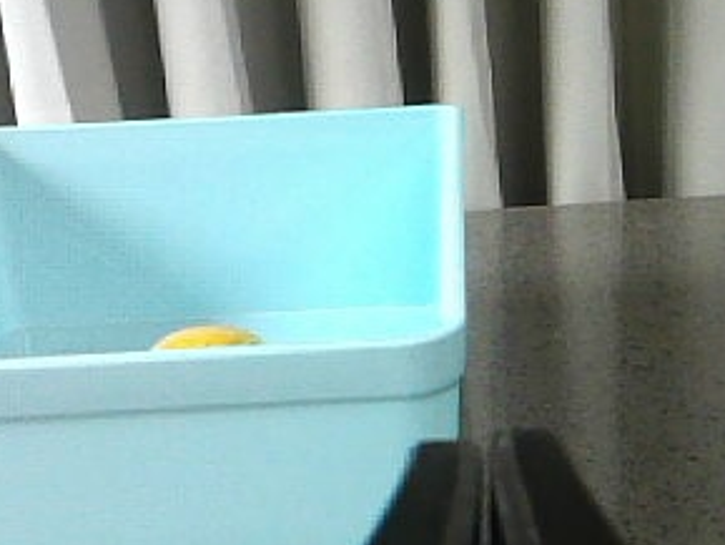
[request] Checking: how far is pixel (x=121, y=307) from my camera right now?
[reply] Approx. 629 mm.
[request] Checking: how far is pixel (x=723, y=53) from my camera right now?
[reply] Approx. 748 mm.
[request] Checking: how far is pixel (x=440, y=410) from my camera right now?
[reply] Approx. 298 mm.
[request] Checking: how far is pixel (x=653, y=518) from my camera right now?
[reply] Approx. 403 mm.
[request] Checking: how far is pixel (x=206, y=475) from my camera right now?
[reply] Approx. 307 mm.
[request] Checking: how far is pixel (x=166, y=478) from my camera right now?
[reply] Approx. 308 mm.
